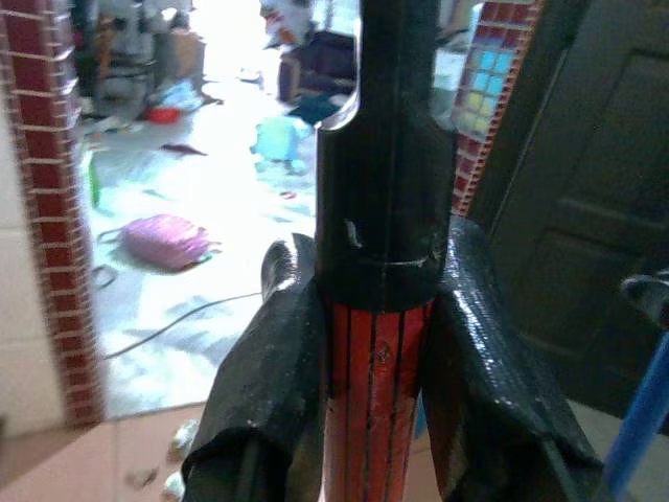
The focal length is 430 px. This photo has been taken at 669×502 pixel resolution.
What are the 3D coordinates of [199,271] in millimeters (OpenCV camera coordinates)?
(-495, 78, 1485)

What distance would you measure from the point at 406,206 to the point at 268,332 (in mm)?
28

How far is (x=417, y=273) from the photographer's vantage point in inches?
2.64

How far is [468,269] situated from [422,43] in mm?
39

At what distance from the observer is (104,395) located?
92.4cm

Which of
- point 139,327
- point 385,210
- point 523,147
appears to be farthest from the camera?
point 139,327

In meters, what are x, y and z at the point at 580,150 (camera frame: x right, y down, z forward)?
(0.554, -0.229, 0.981)

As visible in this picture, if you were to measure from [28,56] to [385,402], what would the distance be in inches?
27.78

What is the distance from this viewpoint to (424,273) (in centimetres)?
6.8

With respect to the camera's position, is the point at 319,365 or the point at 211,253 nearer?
the point at 319,365

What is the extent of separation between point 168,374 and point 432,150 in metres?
1.16

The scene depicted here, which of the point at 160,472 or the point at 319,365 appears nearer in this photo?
the point at 319,365

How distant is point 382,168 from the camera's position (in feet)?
0.20

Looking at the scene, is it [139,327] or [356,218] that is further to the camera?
[139,327]

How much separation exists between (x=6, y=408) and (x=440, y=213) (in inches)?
42.72

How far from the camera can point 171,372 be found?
3.569ft

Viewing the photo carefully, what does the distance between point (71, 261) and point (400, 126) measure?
82.9cm

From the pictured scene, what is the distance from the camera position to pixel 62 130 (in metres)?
0.63

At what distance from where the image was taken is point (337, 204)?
6.5cm

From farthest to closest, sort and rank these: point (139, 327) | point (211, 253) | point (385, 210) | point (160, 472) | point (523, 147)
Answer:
point (211, 253)
point (139, 327)
point (523, 147)
point (160, 472)
point (385, 210)

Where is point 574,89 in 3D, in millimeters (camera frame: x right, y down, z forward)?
(515, -353, 937)

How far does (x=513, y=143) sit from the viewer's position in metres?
1.00

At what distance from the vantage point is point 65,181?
66.8 cm
